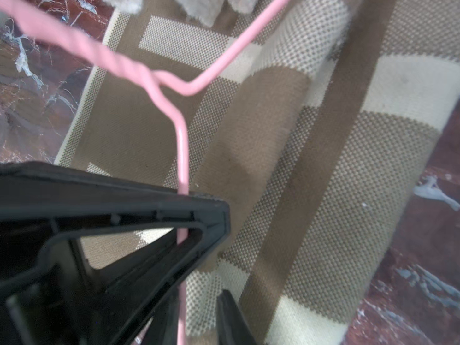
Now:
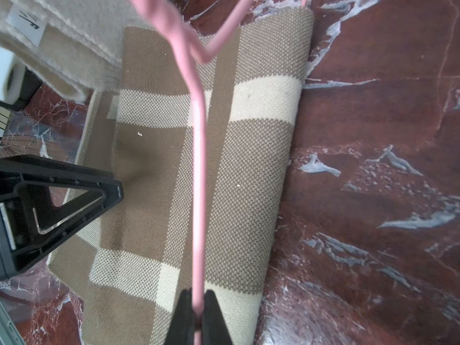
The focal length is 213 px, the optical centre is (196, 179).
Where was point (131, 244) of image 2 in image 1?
hidden
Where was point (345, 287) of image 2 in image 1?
[433, 325]
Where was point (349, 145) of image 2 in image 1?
out of view
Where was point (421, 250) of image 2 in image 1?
out of view
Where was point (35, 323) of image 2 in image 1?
hidden
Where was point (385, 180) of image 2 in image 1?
out of view
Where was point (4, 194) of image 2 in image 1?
moved
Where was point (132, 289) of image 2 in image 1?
hidden
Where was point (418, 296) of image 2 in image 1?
out of view
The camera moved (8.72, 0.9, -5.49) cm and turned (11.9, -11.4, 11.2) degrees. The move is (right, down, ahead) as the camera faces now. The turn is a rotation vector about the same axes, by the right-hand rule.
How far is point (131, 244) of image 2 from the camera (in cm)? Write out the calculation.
Match in image 1: hidden, so can't triangulate
Estimated depth ≈ 21.0 cm
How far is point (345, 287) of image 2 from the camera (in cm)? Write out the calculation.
Match in image 1: (433, 325)
Lens distortion: small, but non-square pixels can throw off triangulation
Estimated depth ≈ 13.6 cm
